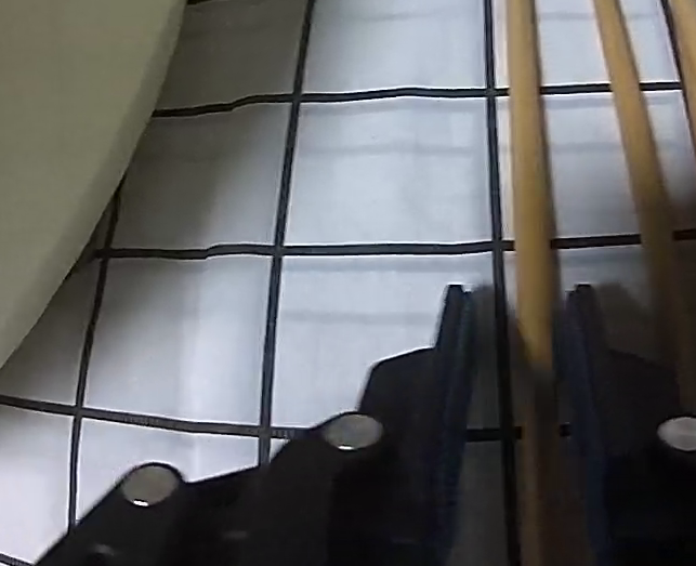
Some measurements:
Estimate how far from the lens the point at (202, 412) is. I need it in mm. 137
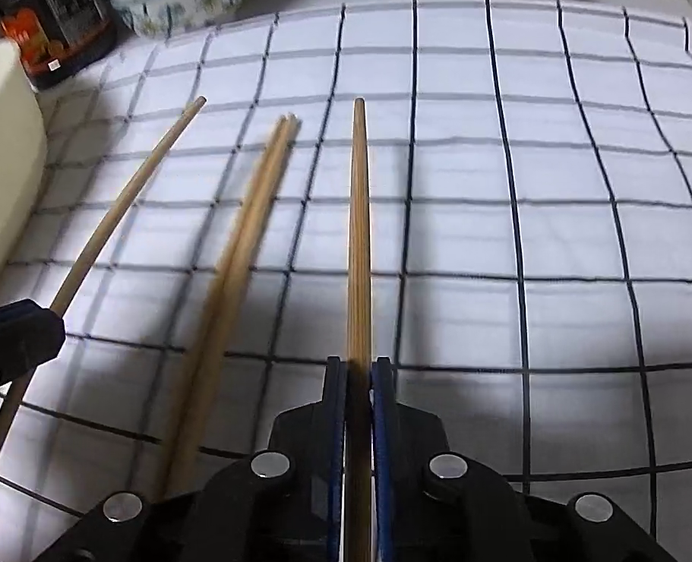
Estimate how far from the lens the point at (595, 14) is. I need it in mm. 232
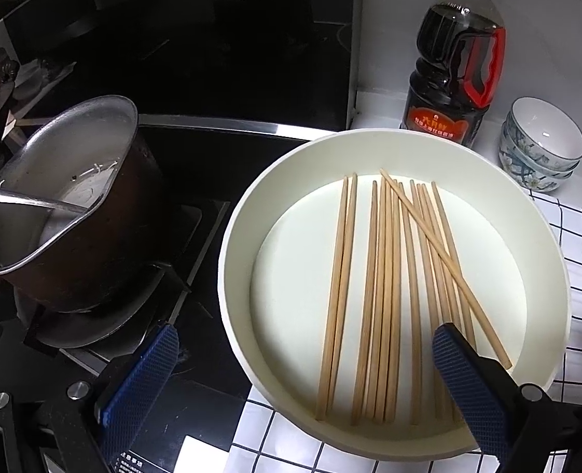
Estimate how far from the lens the point at (466, 445) is. I need it in mm. 140
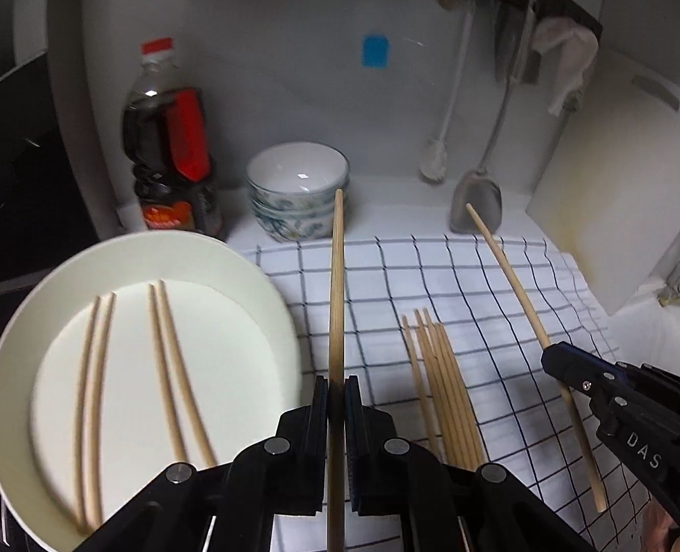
Estimate how far from the lens the point at (368, 240) is. I need it in mm. 376
